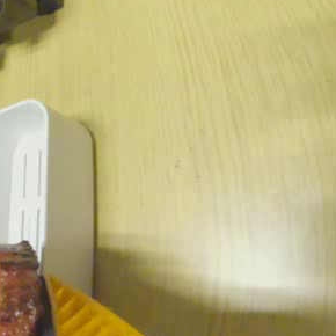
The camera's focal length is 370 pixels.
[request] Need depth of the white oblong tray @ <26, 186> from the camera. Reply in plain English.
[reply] Depth: 23.4 centimeters.
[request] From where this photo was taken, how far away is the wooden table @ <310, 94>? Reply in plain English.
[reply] Its depth is about 18.8 centimeters.
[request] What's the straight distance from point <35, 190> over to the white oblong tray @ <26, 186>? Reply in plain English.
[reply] It comes to 0.9 centimeters.
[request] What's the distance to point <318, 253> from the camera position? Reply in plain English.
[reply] Approximately 16.4 centimeters.
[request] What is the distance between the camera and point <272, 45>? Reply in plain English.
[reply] The camera is 20.4 centimeters from point <272, 45>.
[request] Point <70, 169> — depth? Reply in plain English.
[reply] 20.0 centimeters.
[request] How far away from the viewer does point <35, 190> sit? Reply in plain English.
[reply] Roughly 23.1 centimeters from the viewpoint.
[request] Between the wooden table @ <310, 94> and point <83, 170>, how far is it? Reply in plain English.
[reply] My estimate is 13.9 centimeters.
